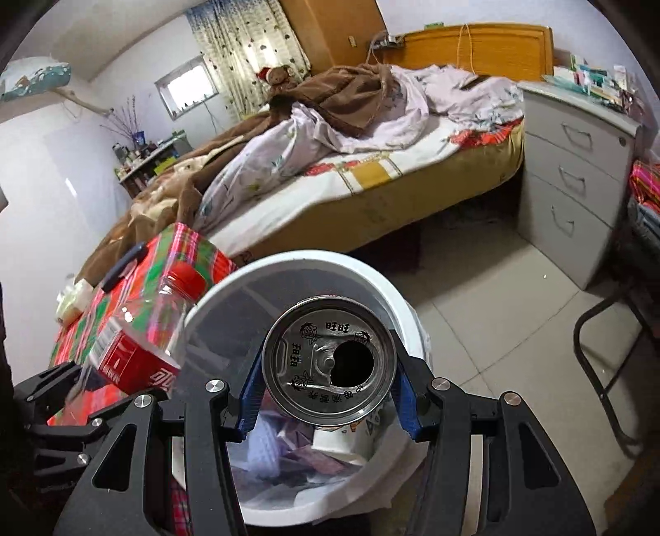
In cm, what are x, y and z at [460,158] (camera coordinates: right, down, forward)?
(36.5, -30.4, 55.1)

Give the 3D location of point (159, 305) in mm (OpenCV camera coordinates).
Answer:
(-218, 43, 287)

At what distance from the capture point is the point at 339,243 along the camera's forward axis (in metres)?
0.622

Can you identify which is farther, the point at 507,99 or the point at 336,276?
the point at 507,99

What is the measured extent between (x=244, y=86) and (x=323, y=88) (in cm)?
182.3

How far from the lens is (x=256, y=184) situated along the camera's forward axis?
0.635m

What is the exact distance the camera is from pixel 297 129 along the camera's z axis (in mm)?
670

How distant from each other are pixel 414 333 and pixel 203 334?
8.28 inches

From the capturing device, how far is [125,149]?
1777 mm

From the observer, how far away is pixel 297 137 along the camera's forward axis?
25.95 inches

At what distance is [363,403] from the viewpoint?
79mm

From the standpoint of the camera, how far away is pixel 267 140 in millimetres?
624

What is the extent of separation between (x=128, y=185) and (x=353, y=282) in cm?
265.1

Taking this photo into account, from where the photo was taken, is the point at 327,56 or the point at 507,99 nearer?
the point at 507,99

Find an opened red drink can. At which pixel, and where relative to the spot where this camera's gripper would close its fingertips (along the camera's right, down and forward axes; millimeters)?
(328, 367), offset (1, -4, -46)

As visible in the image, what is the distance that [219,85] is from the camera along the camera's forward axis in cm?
182.8

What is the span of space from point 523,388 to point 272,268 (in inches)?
25.41

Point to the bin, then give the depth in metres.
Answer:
(289, 264), 0.245 metres

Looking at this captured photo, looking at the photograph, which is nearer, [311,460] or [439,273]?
[311,460]
